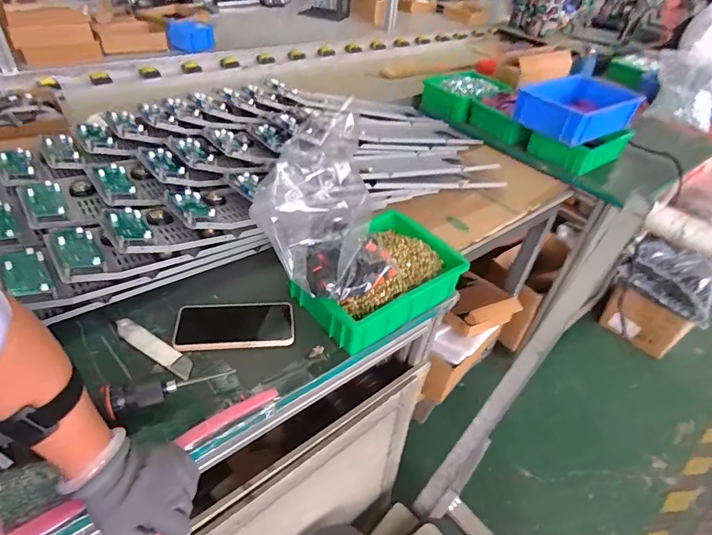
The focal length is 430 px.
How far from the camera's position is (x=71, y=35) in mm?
1163

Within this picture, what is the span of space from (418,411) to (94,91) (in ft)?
4.229

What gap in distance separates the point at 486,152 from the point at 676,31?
5.146ft

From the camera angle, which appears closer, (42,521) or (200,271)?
(42,521)

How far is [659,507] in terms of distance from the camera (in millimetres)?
1216

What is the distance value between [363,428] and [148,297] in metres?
0.390

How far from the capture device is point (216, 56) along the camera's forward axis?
1448mm

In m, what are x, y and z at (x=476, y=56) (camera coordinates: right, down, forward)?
(0.595, -1.038, 2.126)

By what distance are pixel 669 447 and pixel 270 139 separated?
152.2 centimetres

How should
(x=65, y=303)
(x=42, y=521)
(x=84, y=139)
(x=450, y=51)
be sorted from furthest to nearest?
(x=450, y=51)
(x=84, y=139)
(x=65, y=303)
(x=42, y=521)

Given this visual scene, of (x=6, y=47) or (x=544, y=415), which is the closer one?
(x=6, y=47)

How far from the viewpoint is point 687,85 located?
146.1 cm

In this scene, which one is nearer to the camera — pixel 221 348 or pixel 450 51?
pixel 221 348

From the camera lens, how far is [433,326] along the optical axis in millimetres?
743

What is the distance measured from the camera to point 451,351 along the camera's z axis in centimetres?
102.7

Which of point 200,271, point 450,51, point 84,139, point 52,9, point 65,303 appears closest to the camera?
point 65,303

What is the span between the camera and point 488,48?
2.191m

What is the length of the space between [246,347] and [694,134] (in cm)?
163.0

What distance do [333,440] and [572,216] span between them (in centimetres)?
131.0

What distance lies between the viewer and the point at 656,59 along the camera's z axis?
173.4 centimetres

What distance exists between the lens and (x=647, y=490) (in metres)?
1.226

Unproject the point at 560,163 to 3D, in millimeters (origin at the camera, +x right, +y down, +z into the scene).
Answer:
(532, -270, 1123)

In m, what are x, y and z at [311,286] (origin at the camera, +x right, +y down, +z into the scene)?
(-0.058, 0.024, 0.562)
